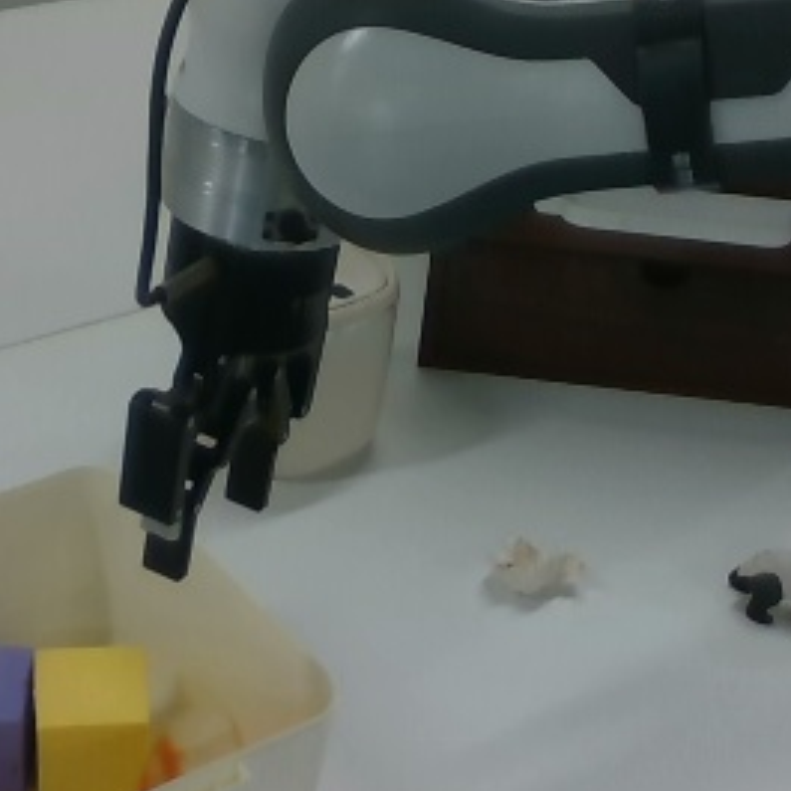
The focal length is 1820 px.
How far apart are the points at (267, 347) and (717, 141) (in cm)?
26.0
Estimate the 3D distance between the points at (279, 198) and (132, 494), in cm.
15.2
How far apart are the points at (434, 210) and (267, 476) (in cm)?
29.9
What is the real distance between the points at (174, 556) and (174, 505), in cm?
4.5
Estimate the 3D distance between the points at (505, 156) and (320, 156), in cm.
6.3
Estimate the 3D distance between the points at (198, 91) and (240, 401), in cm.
14.6
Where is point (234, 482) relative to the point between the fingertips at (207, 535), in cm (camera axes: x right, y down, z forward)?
1.1, -2.5, 2.5
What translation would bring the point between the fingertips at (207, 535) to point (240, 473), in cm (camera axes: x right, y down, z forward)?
1.4, -2.9, 2.1
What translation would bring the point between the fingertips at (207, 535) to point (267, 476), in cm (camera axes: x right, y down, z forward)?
2.8, -2.8, 1.4
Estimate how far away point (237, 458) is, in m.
0.892
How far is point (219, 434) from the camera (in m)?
0.808
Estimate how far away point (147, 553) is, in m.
0.830
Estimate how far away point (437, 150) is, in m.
0.601
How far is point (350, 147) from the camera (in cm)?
60.8
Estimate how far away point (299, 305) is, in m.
0.780
